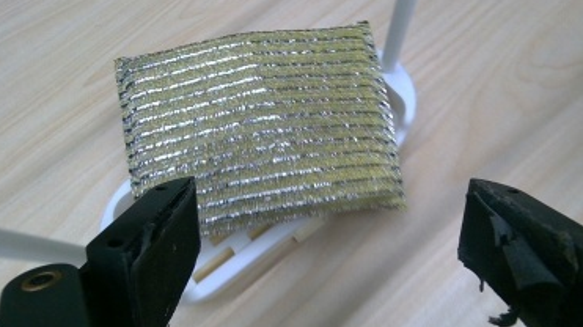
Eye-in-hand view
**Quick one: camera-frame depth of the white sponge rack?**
155mm

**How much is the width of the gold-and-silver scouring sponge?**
117mm

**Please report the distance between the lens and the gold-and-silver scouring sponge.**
146mm

